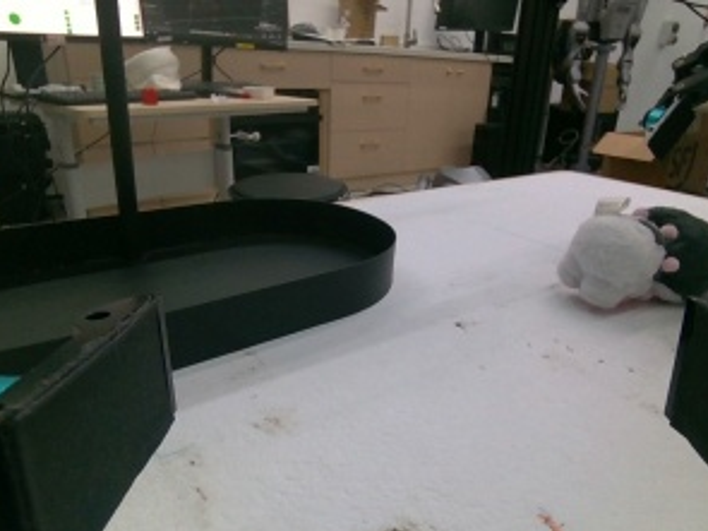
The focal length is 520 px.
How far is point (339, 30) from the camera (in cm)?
295.9
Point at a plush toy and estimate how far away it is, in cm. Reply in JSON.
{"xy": [649, 253], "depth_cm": 29.6}
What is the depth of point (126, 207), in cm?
33.4
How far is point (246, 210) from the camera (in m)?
0.397
